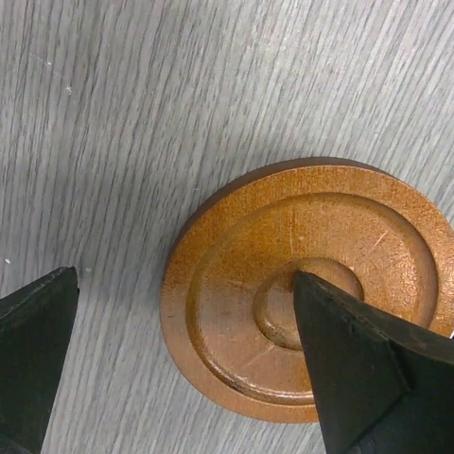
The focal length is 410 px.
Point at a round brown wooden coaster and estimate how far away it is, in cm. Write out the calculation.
Position in the image: (318, 215)
Edges: (177, 363), (429, 201)
Size in the image = √((429 − 177)² + (363 − 201)²) = 300 px
True size ≈ 10.5 cm
Distance = focal length × true size ÷ size in the image = 410 × 10.5 ÷ 300 = 14.3 cm
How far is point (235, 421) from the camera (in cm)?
18.4
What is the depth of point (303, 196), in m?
0.13
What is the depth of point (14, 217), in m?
0.15
